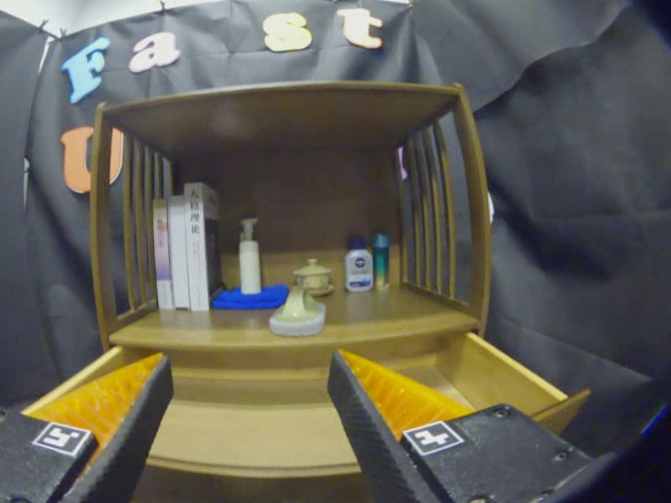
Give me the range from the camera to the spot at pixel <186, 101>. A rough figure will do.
It's 37 centimeters away.
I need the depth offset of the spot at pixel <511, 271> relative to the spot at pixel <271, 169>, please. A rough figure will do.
23 centimeters more distance.
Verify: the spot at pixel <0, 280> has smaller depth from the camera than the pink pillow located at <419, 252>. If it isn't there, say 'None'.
None
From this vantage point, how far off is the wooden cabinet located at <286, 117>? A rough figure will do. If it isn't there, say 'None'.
49 centimeters, roughly.
